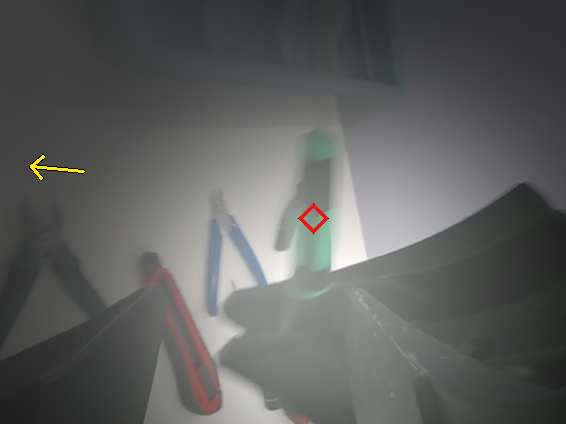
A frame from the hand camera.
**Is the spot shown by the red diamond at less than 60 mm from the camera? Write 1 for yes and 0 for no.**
0

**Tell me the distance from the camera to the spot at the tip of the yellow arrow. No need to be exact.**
312 mm.

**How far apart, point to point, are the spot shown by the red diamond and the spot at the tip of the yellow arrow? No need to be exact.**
256 mm.

